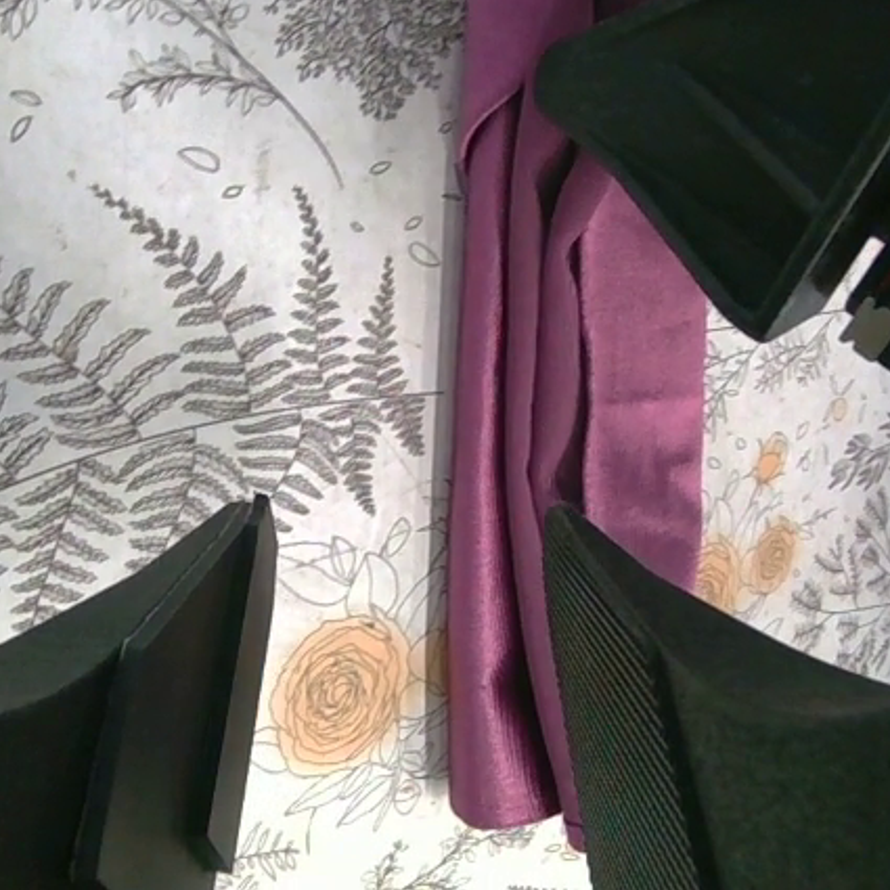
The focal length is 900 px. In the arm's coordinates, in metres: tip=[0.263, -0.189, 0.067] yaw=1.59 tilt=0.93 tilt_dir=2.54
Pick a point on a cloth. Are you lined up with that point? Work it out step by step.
Cloth: pixel (579, 296)
Spot straight below the gripper: (240, 452)
Gap right in the picture ≈ 0.082 m
Gap up in the picture ≈ 0.032 m
Picture right, in the arm's axes = (cos(yaw), sin(yaw)) = (cos(1.59), sin(1.59)) = (-0.019, 1.000)
Picture up, in the arm's axes = (-sin(yaw), cos(yaw)) = (-1.000, -0.019)
Move = gap right · picture right + gap up · picture up = 0.082 · (-0.019, 1.000) + 0.032 · (-1.000, -0.019) = (-0.034, 0.081) m
Target = tip + move = (0.263, -0.189) + (-0.034, 0.081) = (0.229, -0.108) m
Length of the move = √((-0.034)² + 0.081²) = 0.088 m
Lined up (within 0.02 m)? 0.088 ≥ 0.02, so no
